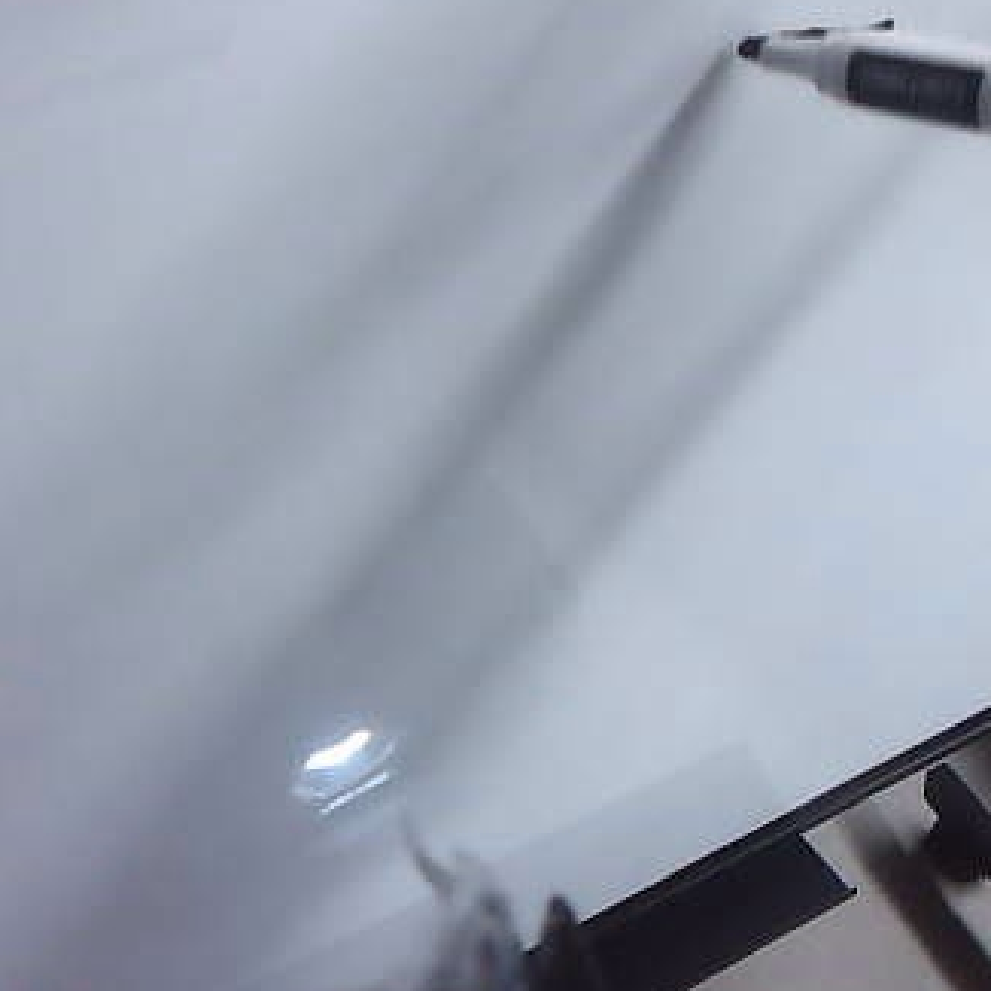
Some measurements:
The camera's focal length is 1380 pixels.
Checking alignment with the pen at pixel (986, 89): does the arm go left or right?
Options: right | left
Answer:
right
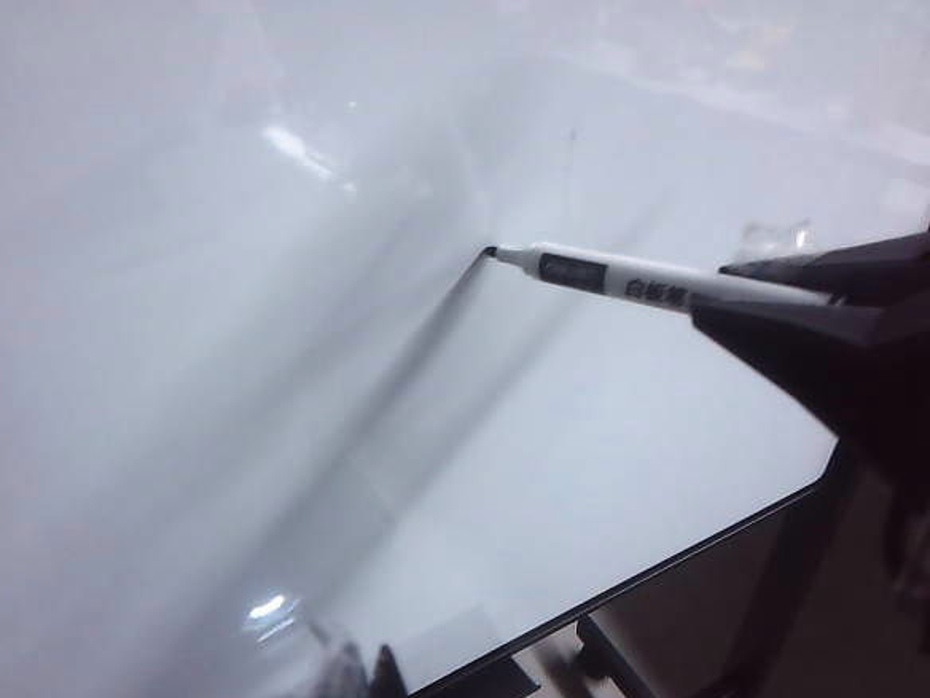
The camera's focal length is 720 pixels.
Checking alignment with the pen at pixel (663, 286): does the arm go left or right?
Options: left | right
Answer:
right
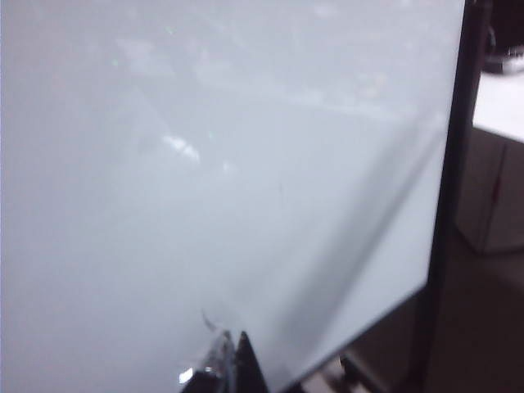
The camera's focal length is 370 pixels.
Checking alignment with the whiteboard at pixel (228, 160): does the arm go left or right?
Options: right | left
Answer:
left
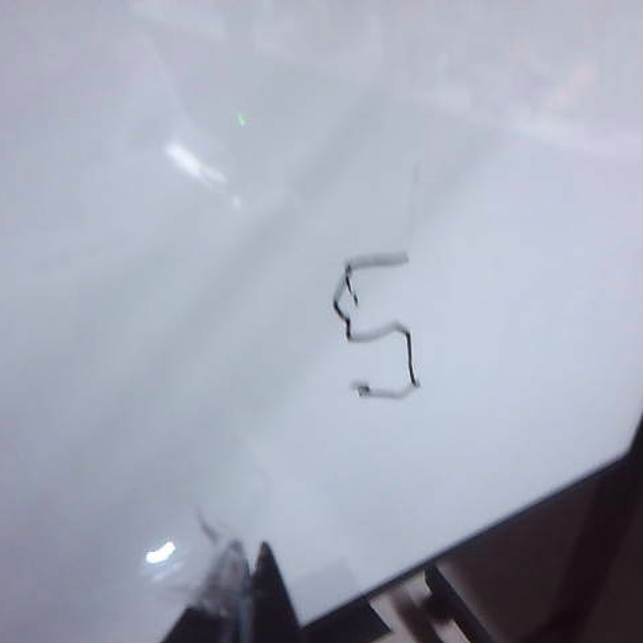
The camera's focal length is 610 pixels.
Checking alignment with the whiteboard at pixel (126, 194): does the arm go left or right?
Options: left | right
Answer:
left
